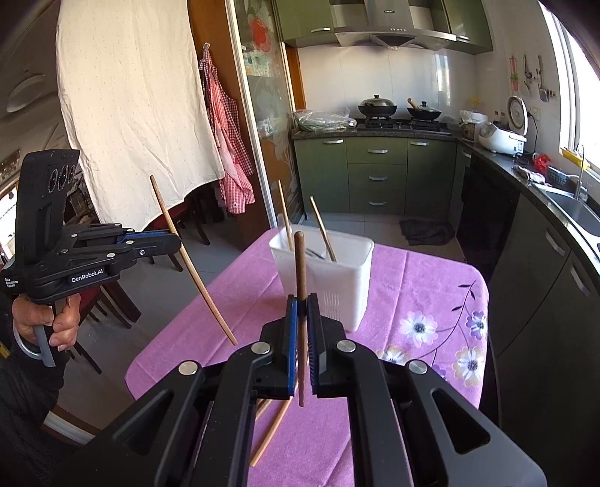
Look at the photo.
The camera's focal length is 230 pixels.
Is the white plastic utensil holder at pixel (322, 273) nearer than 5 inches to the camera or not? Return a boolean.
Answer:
False
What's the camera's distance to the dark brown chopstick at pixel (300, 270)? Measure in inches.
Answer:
Roughly 4.8 inches.
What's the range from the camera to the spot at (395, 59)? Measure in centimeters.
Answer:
Roughly 141.6 centimeters.
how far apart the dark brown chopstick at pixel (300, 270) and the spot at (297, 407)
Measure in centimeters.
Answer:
Roughly 26.9 centimeters.
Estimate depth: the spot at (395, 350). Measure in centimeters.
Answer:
Roughly 32.5 centimeters.
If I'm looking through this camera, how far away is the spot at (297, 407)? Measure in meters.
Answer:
Roughly 0.278 meters.
